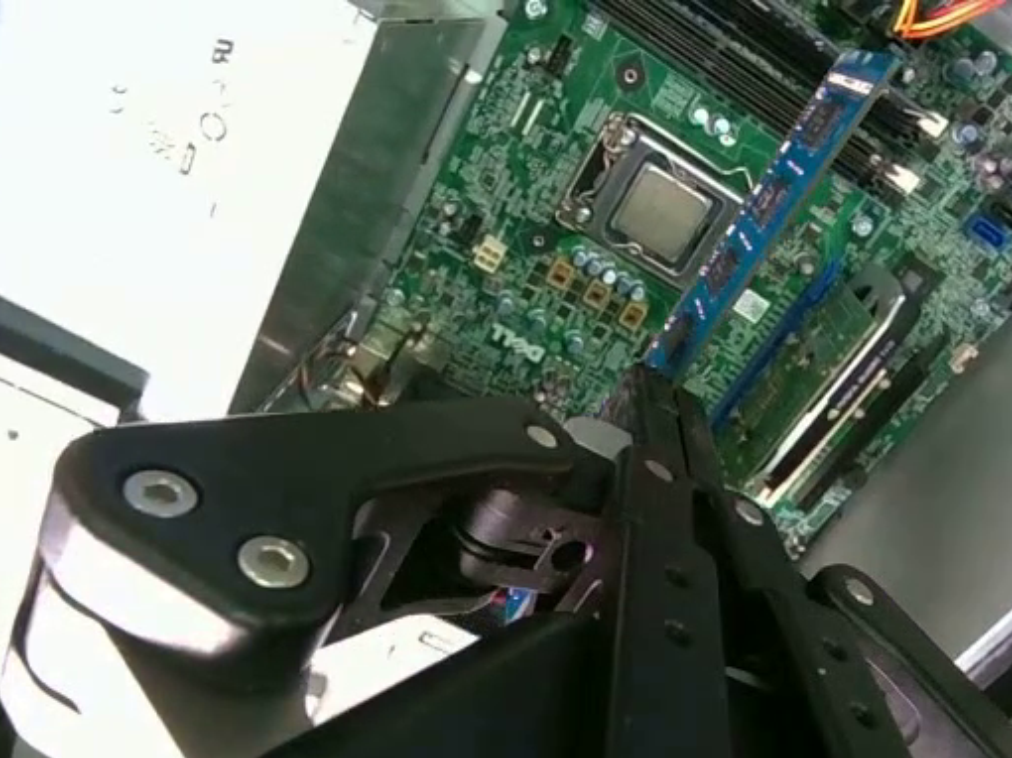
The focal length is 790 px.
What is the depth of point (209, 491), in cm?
7.7
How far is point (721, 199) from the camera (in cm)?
32.1
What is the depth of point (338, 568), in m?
0.077
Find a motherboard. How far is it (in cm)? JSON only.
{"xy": [626, 129], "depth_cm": 31.2}
